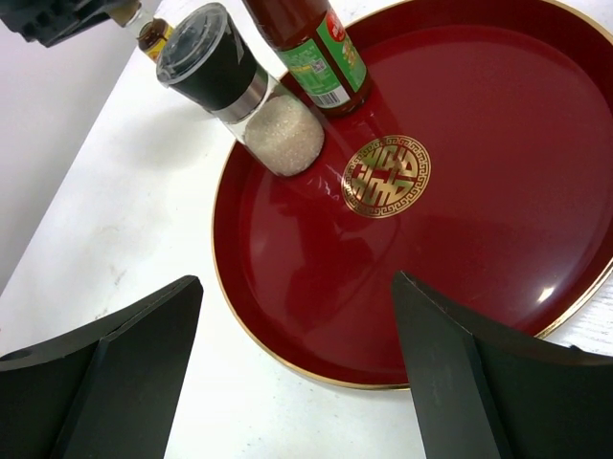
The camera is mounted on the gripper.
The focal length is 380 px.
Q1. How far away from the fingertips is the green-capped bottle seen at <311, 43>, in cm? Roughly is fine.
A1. 19 cm

